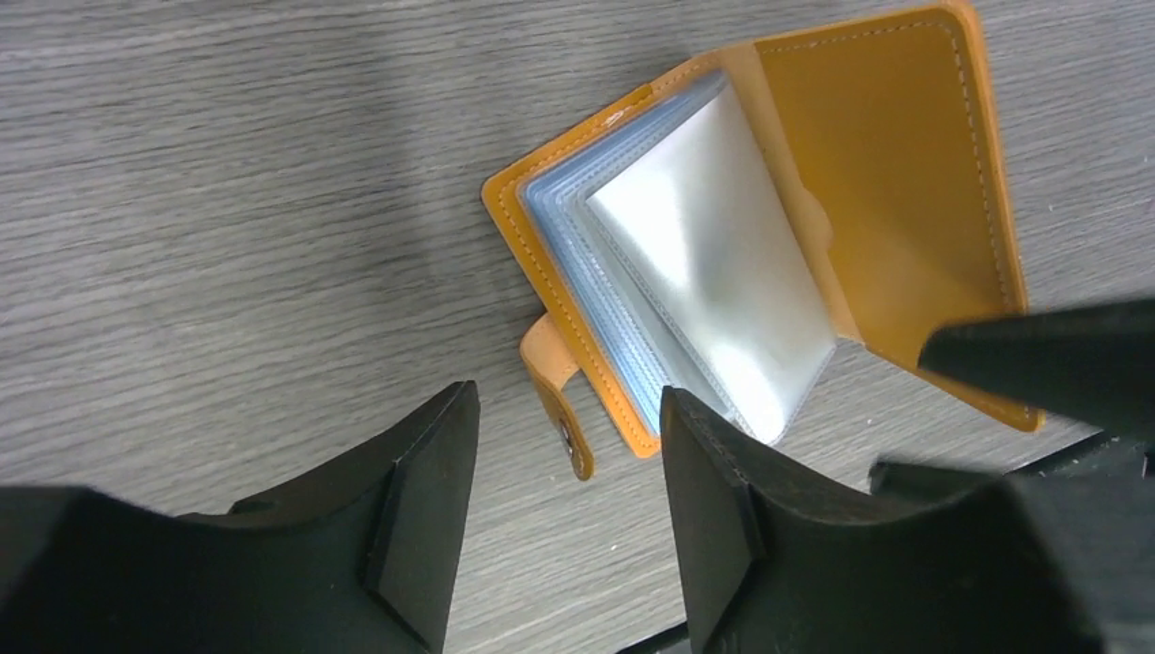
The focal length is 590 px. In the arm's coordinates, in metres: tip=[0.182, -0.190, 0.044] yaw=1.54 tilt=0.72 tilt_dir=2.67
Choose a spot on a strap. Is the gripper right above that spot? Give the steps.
Strap: pixel (546, 357)
Spot straight below the gripper: (531, 369)
Offset right in the picture ≈ 0.005 m
Offset up in the picture ≈ 0.003 m
Picture right, in the arm's axes = (cos(yaw), sin(yaw)) = (cos(1.54), sin(1.54)) = (0.031, 1.000)
Picture up, in the arm's axes = (-sin(yaw), cos(yaw)) = (-1.000, 0.031)
Move = offset right × picture right + offset up × picture up = 0.005 × (0.031, 1.000) + 0.003 × (-1.000, 0.031) = (-0.003, 0.005) m
Goal = tip + move = (0.182, -0.190) + (-0.003, 0.005) = (0.179, -0.185) m
Distance to move = √((-0.003)² + 0.005²) = 0.006 m
Lined up (within 0.02 m)? 0.006 < 0.02, so yes
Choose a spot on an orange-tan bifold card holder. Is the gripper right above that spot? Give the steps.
Orange-tan bifold card holder: pixel (763, 217)
Spot straight below the gripper: (531, 369)
Offset right in the picture ≈ 0.067 m
Offset up in the picture ≈ 0.044 m
Picture right, in the arm's axes = (cos(yaw), sin(yaw)) = (cos(1.54), sin(1.54)) = (0.031, 1.000)
Picture up, in the arm's axes = (-sin(yaw), cos(yaw)) = (-1.000, 0.031)
Move = offset right × picture right + offset up × picture up = 0.067 × (0.031, 1.000) + 0.044 × (-1.000, 0.031) = (-0.042, 0.068) m
Goal = tip + move = (0.182, -0.190) + (-0.042, 0.068) = (0.140, -0.122) m
Distance to move = √((-0.042)² + 0.068²) = 0.080 m
Lined up (within 0.02 m)? 0.080 ≥ 0.02, so no
